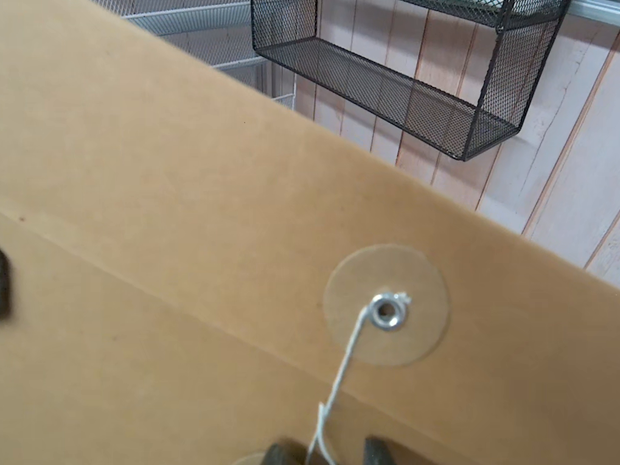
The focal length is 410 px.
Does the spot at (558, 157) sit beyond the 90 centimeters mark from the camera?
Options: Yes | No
No

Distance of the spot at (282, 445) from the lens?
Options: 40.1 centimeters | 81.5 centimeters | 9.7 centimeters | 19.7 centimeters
9.7 centimeters

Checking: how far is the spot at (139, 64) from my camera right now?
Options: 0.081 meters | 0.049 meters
0.081 meters

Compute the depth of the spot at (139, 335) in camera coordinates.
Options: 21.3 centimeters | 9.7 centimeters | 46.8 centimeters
9.7 centimeters

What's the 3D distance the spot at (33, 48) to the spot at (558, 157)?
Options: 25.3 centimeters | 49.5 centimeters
49.5 centimeters

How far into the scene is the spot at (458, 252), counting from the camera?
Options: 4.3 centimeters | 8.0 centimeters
8.0 centimeters

